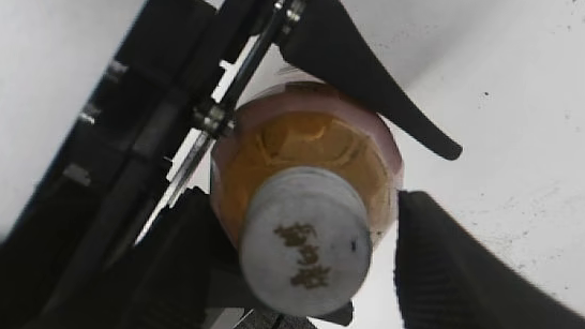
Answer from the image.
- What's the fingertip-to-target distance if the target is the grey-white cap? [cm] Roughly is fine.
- 1 cm
